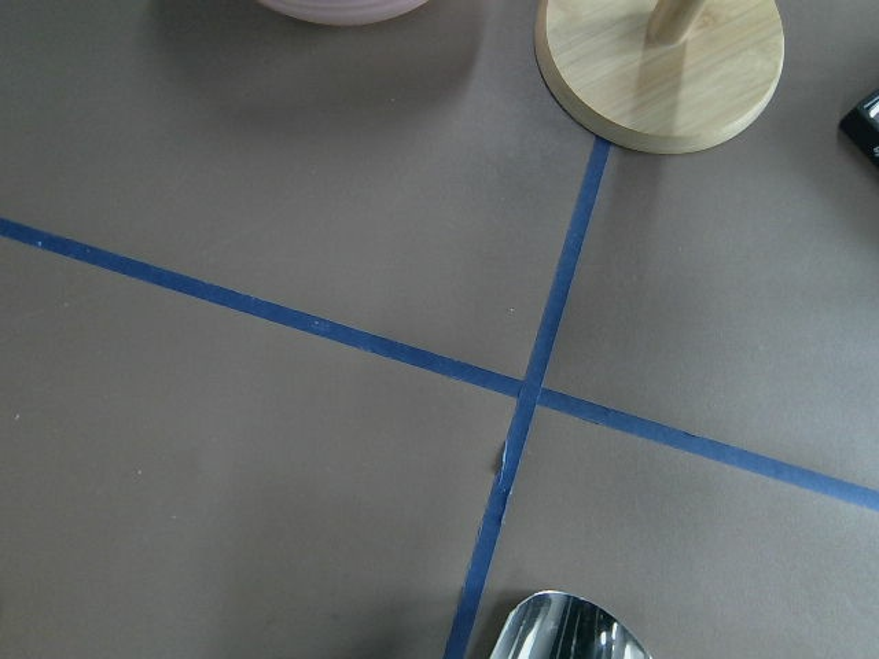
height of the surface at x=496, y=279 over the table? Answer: 0 mm
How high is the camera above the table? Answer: 345 mm
